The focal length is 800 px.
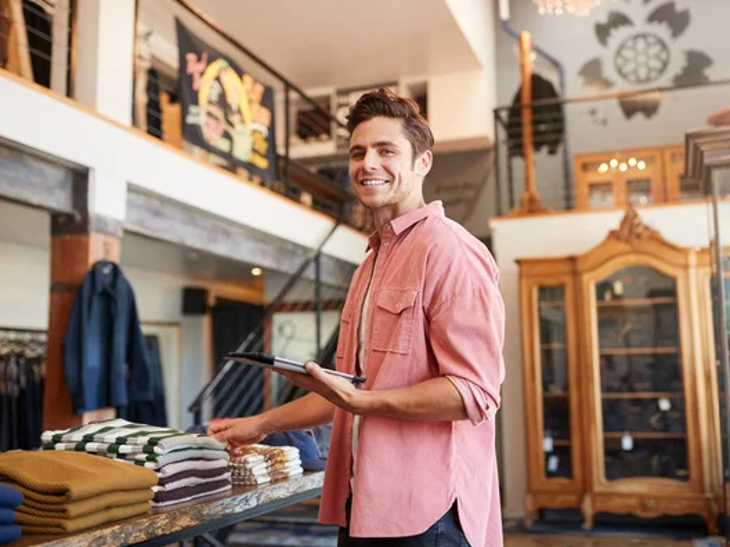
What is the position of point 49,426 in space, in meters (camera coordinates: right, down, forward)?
(-1.65, 0.80, 4.16)

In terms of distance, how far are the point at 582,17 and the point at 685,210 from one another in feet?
11.6

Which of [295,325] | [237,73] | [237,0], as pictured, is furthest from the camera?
[295,325]

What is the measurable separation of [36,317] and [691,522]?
585cm

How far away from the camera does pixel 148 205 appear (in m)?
4.93

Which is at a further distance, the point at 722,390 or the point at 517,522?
the point at 517,522

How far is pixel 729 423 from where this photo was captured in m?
3.83

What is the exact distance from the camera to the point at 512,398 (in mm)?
7005

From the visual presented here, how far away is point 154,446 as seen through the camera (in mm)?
1724

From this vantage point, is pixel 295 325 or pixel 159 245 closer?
pixel 159 245

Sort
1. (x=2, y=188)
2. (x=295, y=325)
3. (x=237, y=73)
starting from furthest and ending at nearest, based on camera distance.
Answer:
(x=295, y=325) > (x=237, y=73) > (x=2, y=188)

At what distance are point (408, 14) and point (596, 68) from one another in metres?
2.65

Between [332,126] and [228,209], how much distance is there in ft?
14.4

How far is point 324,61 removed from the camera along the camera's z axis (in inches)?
352

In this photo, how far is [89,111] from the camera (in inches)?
167

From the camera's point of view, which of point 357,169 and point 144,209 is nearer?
point 357,169

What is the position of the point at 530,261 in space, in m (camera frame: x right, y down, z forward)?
(1.38, -0.10, 6.63)

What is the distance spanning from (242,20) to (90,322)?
4.68 metres

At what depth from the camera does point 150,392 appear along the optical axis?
4459 mm

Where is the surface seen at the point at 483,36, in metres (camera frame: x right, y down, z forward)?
(1.34, -2.69, 9.01)

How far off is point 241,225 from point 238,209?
230 millimetres

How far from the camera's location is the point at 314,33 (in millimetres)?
8182

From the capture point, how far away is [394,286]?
4.75ft
